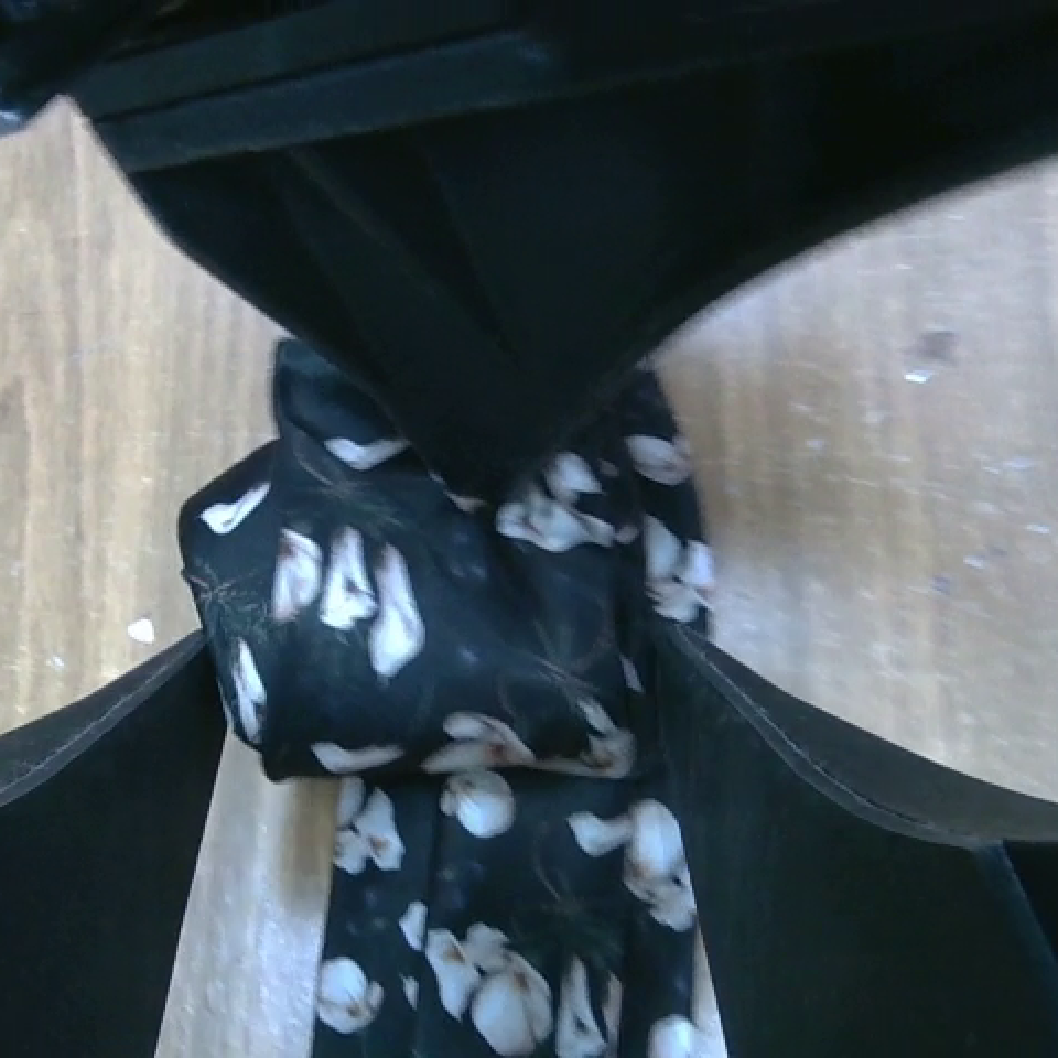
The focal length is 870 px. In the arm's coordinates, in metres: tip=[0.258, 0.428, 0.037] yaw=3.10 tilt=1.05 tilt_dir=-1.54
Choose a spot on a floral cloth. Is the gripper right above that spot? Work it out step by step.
Floral cloth: pixel (437, 649)
Spot straight below the gripper: (440, 648)
Gap right in the image: about 0.003 m
Gap up in the image: about -0.001 m
Image right, in the arm's axes = (cos(yaw), sin(yaw)) = (cos(3.10), sin(3.10)) = (-0.999, 0.042)
Image up, in the arm's axes = (-sin(yaw), cos(yaw)) = (-0.042, -0.999)
Move = gap right * image right + gap up * image up = 0.003 * (-0.999, 0.042) + (-0.001) * (-0.042, -0.999) = (-0.003, 0.001) m
New position = tip + move = (0.258, 0.428) + (-0.003, 0.001) = (0.255, 0.429) m
Length of the move = sqrt((-0.003)^2 + 0.001^2) = 0.003 m
Lined up (within 0.02 m)? 0.003 < 0.02, so yes
